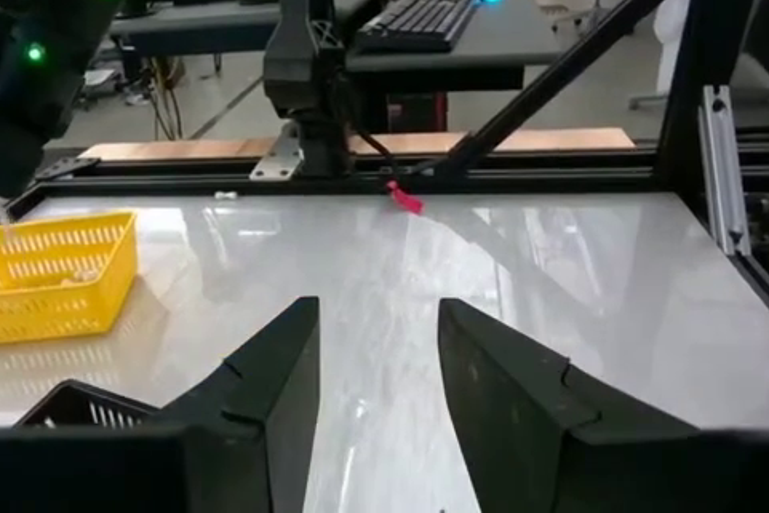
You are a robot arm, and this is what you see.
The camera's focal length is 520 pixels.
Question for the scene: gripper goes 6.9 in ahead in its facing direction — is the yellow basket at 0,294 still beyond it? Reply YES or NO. YES
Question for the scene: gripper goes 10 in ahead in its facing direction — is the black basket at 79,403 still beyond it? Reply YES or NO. NO
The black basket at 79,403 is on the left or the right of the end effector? Left!
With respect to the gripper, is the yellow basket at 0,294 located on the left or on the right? Left for the yellow basket at 0,294.
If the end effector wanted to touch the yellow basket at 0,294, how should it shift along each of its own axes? It's 10.1 in left, 4.7 in down and 9.5 in forward in the gripper's frame.
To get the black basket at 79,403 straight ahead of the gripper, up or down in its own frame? In the gripper's own frame, the vertical direction toward the black basket at 79,403 is down.
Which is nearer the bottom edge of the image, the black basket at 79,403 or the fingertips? The black basket at 79,403 is nearer the bottom of the image than the fingertips.
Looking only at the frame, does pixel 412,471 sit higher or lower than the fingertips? In the frame, pixel 412,471 appears lower than the fingertips.
